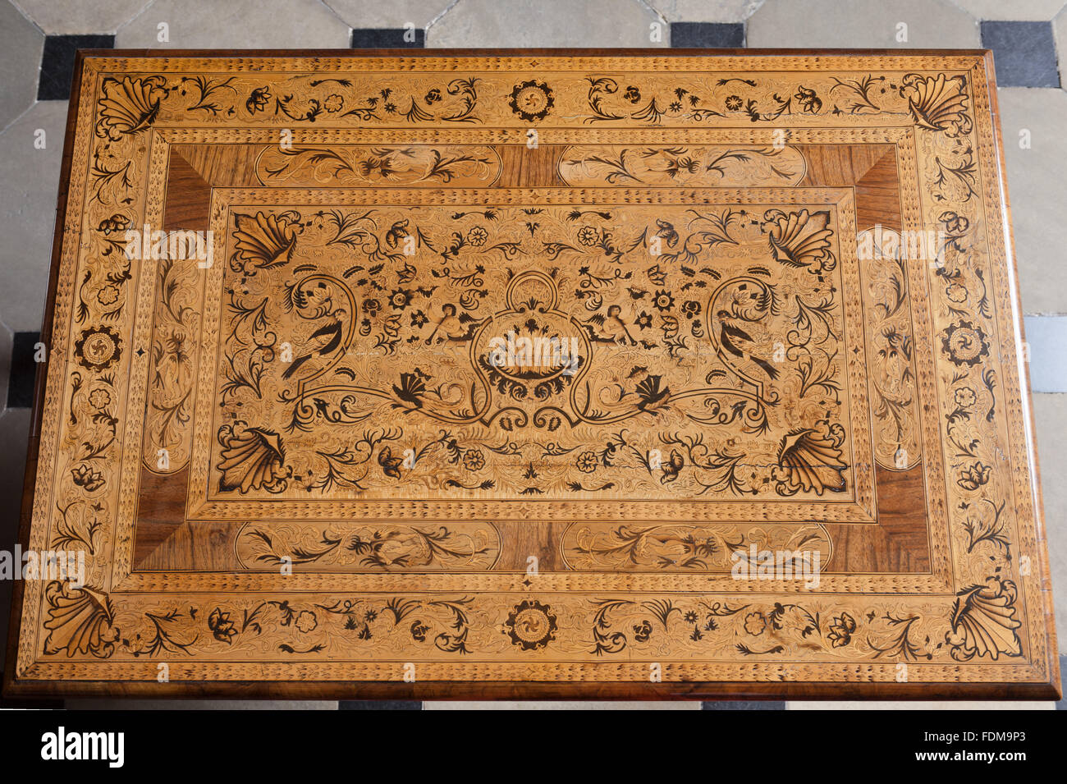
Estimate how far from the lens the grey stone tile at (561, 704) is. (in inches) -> 45.6 inches
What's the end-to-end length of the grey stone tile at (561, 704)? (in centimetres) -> 42.0 centimetres
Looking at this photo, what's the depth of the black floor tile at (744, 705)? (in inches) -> 46.3 inches
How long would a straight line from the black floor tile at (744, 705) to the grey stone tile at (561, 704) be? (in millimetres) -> 283 millimetres
